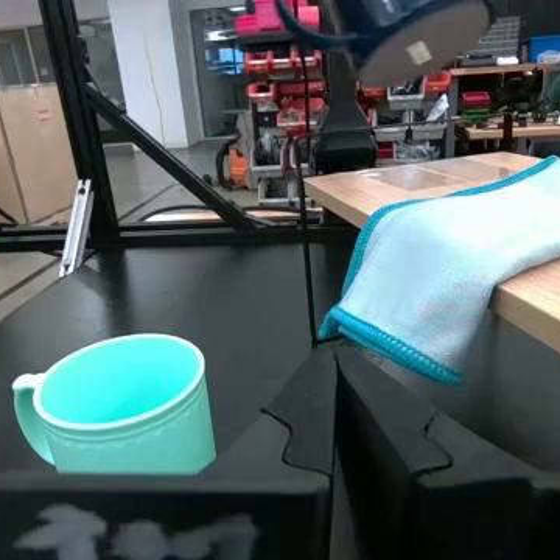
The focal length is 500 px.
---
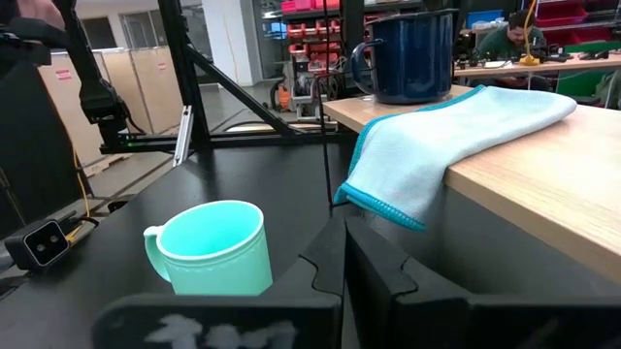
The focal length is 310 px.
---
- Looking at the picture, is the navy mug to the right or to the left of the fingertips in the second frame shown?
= right
